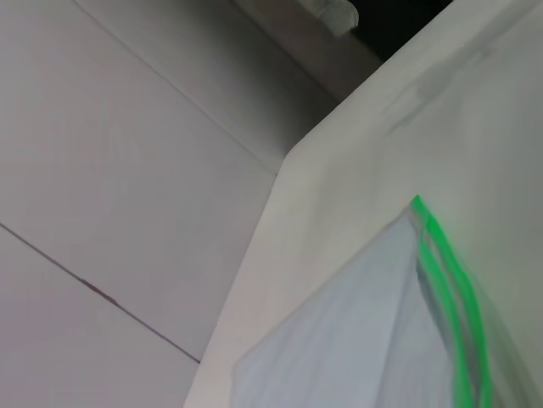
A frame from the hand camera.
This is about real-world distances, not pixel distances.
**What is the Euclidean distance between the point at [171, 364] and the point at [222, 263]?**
Around 156 millimetres.

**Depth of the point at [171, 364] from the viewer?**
Around 586 millimetres.

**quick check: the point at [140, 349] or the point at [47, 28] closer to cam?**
The point at [140, 349].

